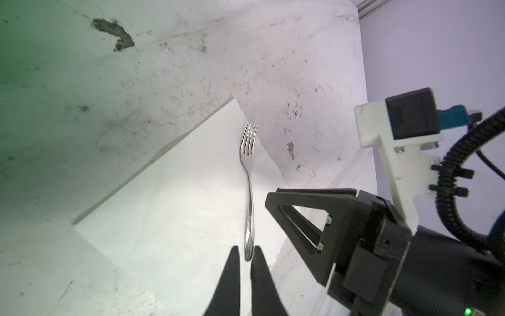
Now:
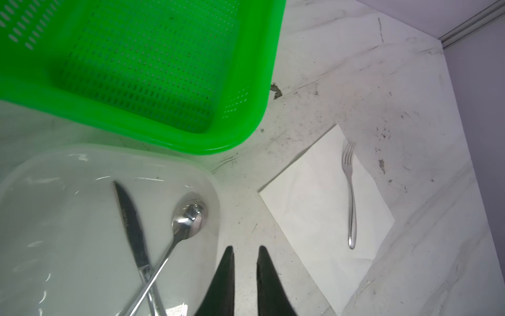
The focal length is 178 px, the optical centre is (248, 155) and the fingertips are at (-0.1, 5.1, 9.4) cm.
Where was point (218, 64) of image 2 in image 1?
out of view
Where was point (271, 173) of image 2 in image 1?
[107, 186]
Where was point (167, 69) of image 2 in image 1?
out of view
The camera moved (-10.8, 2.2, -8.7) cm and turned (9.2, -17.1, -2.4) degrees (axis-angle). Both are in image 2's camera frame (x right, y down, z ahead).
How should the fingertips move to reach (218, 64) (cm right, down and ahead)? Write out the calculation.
Same point in image 1: out of view, so can't triangulate
Depth ≈ 26.7 cm
Right of the camera ≈ -4.5 cm
Down from the camera ≈ -12.8 cm
Offset = (right, down, depth) − fingertips = (-4.5, -12.8, 26.7) − (-0.1, 5.1, 9.4) = (-4.4, -17.9, 17.3) cm
Would closing now pinch that exact spot? no
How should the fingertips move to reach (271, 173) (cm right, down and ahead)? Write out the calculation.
Same point in image 1: (107, 186)
Lens distortion: small
With the camera's turn undone = (107, 186) rotated by (-9.2, 17.1, 2.4) degrees = (174, 205)
Parallax in x = 174 − 271 = -97 px
Pixels from centre = 174 − 248 = -74 px
Depth = (focal length × move right − pixels from centre × move ahead) / parallax = (178 × (-10.8) − (-74) × (-8.7)) / (-97) = (-1922.4 − 643.8) / (-97) = -2566.2 / (-97) = 26.5 cm
Right of the camera ≈ 3.3 cm
Down from the camera ≈ 2.5 cm
Offset = (right, down, depth) − fingertips = (3.3, 2.5, 26.5) − (-0.1, 5.1, 9.4) = (3.4, -2.6, 17.1) cm
Would closing now pinch that exact spot? no
